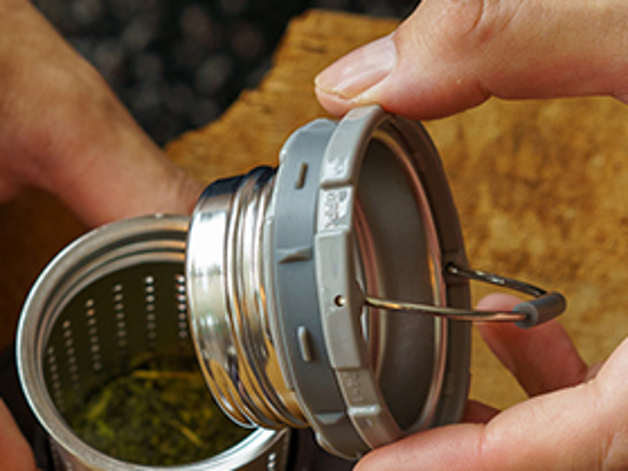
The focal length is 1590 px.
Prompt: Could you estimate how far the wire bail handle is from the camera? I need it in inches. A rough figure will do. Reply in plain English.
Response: The wire bail handle appears at a camera distance of 10 inches.

